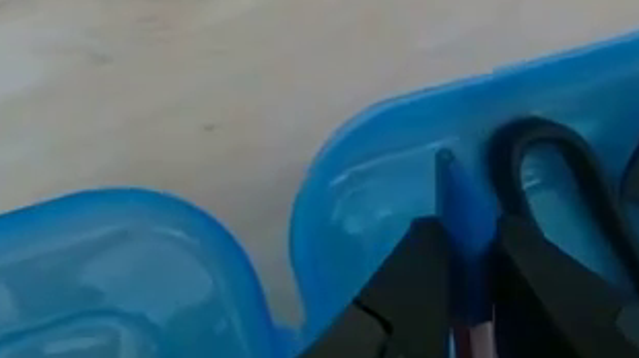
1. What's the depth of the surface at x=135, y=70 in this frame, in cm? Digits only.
18
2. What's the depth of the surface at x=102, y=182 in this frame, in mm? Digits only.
177
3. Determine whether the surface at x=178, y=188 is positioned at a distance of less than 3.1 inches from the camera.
No
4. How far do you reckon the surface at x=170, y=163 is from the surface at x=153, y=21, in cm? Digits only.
4
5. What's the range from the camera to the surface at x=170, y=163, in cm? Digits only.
18
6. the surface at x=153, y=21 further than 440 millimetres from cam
No
